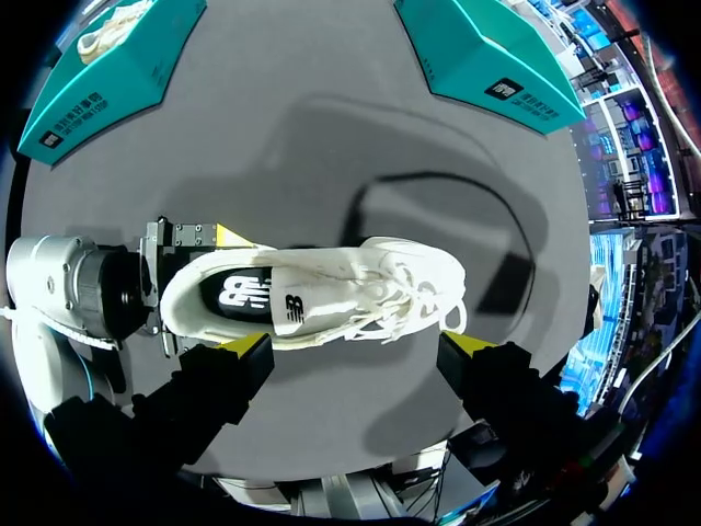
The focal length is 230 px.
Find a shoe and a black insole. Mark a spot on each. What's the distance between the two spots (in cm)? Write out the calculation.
Shoe: at (386, 289), depth ≈ 18.0 cm
Black insole: at (237, 295), depth ≈ 19.1 cm
Offset in the image plane ≈ 13.3 cm
Depth offset = 19.1 - 18.0 = 1.1 cm
Total distance = sqrt(offset in the image plane^2 + depth offset^2) = sqrt(13.3^2 + 1.1^2) = 13.3 cm
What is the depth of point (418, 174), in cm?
28.1
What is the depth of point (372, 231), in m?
0.266
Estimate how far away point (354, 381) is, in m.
0.262
